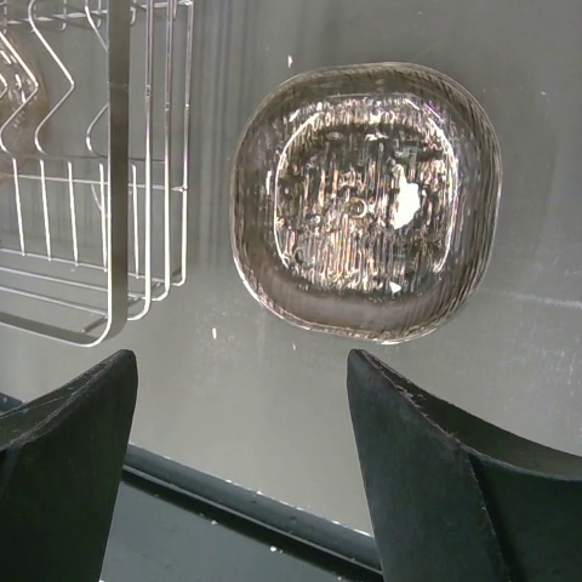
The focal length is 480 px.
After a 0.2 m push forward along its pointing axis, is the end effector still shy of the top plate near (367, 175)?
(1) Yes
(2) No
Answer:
(2) No
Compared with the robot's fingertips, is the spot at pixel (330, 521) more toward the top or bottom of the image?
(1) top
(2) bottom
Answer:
(2) bottom
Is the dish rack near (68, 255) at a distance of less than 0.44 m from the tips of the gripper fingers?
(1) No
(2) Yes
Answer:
(2) Yes
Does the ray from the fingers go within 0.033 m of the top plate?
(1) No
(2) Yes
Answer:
(1) No
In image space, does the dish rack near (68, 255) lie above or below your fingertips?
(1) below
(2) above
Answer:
(2) above
